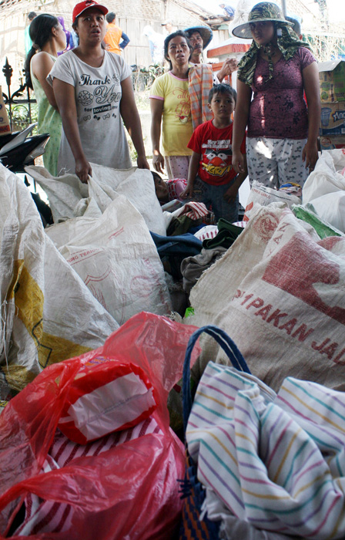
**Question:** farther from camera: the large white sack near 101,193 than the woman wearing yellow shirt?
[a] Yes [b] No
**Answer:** b

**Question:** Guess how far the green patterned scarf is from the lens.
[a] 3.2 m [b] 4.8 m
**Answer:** a

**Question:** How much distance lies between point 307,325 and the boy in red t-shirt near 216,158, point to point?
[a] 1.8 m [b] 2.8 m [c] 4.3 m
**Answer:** a

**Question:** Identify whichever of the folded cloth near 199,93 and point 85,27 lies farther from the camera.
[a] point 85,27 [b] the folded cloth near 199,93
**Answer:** b

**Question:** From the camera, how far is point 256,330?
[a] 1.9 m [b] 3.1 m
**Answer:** a

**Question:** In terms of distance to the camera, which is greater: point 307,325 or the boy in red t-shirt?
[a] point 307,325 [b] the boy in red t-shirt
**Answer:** b

